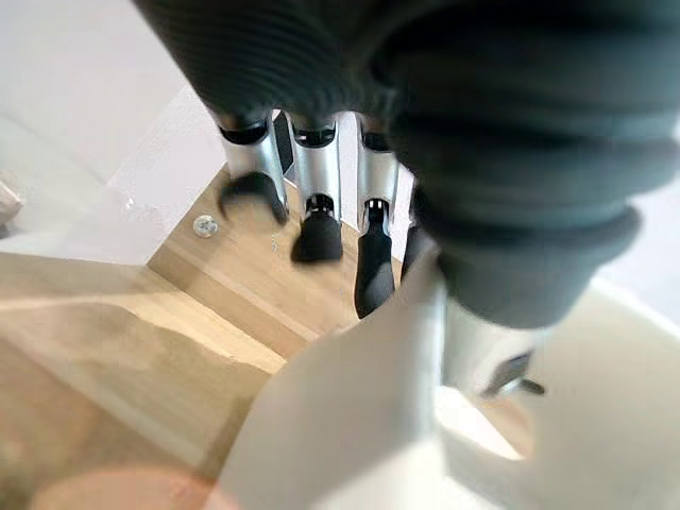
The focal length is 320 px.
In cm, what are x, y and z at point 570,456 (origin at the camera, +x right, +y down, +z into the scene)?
(9.8, 8.5, 14.0)

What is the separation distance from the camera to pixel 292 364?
0.089 m

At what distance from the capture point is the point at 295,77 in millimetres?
65

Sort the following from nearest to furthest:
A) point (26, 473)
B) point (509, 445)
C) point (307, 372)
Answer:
point (26, 473) → point (307, 372) → point (509, 445)

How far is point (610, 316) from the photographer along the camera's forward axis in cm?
14.4

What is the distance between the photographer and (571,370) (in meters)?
0.150

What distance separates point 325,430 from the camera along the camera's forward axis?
0.061 m

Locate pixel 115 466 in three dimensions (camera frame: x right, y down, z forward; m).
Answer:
(-0.031, 0.027, 0.043)

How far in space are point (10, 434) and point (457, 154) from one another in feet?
0.235

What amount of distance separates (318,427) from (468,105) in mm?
62

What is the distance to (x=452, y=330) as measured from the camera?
7.7 centimetres

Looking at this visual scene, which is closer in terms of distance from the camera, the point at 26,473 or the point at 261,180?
the point at 26,473

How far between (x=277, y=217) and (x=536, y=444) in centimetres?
15.2

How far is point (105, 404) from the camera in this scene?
51 millimetres

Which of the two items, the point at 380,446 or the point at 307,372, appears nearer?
the point at 380,446

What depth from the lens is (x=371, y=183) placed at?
0.123m

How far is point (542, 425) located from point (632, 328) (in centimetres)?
5.8

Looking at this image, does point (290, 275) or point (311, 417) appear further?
point (290, 275)

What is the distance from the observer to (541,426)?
0.145 metres

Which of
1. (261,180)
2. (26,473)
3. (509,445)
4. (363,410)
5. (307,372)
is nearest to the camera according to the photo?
(26,473)

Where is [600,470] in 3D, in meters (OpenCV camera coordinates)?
(0.110, 0.090, 0.138)
